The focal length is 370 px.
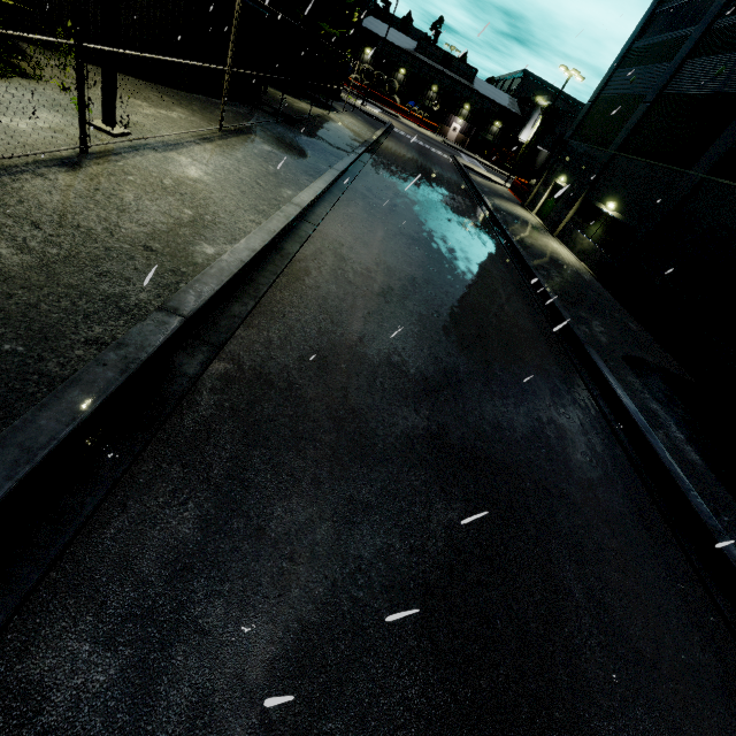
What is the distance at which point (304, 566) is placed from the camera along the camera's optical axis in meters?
2.88

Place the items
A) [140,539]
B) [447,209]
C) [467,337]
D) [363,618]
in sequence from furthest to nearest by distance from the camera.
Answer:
[447,209], [467,337], [363,618], [140,539]

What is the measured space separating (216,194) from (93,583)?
7394 mm

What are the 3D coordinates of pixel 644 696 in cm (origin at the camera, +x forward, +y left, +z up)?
(322, -242, -287)

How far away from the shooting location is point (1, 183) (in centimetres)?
473

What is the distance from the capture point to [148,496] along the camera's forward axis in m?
2.79

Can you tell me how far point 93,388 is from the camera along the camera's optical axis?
116 inches

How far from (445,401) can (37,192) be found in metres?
6.30

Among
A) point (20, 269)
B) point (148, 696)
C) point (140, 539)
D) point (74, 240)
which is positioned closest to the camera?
point (148, 696)

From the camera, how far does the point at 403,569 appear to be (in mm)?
3180

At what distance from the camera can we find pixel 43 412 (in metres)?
2.65

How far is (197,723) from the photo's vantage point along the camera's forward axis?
2.04 metres

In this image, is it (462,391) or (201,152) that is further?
(201,152)

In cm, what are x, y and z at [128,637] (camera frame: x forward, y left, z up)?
(218, 142, -160)

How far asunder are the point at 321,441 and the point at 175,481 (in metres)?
1.40

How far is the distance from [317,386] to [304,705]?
9.41ft

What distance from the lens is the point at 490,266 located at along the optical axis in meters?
12.1

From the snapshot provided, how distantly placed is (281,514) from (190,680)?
1161mm

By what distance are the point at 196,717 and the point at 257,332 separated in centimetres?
363

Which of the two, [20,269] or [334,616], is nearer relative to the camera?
[334,616]

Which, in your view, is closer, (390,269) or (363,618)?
(363,618)

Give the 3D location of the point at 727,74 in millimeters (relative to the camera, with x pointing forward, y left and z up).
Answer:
(15422, -15060, 12313)

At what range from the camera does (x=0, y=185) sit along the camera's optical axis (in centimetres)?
469
